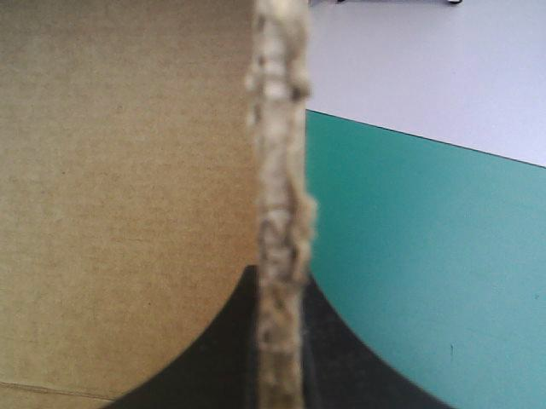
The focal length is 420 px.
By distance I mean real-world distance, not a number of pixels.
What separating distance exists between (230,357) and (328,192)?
453 millimetres

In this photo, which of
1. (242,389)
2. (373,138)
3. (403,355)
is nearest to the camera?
(242,389)

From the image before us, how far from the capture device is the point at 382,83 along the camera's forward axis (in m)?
0.596

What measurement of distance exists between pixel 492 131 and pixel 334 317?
1.581 ft

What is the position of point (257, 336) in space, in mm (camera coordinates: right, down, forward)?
(-3, 29, 81)

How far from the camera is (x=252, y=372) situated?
0.069m

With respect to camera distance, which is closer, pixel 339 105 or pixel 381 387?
pixel 381 387

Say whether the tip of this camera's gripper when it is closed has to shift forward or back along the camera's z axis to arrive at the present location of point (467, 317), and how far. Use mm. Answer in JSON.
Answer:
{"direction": "forward", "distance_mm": 266}

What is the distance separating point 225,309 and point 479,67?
57.4 centimetres

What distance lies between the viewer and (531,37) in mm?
558

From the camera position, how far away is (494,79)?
53.8 centimetres

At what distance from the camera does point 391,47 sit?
24.99 inches

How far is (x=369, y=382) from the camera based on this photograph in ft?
0.218

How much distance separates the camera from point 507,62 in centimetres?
54.8

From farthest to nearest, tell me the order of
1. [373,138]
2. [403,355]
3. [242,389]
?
[373,138]
[403,355]
[242,389]

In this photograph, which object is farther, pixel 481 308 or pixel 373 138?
pixel 373 138

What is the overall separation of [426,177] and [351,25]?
332 millimetres

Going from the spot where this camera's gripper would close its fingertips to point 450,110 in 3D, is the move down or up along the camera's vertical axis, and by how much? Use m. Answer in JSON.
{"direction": "up", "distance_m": 0.125}

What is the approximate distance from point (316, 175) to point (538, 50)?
1.069 feet

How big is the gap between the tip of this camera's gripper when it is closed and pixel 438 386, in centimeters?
31.4

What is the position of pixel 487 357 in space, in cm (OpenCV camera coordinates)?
(18.5, 14.9, 36.5)

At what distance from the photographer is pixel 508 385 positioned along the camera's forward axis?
349 millimetres

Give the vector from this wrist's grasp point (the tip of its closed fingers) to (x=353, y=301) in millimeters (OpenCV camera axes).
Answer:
(82, 87, 309)

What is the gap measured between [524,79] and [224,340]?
56.9cm

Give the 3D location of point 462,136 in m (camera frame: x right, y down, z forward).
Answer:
(0.226, -0.057, 0.504)

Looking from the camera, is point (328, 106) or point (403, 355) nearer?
point (403, 355)

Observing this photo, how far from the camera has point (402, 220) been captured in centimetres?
46.5
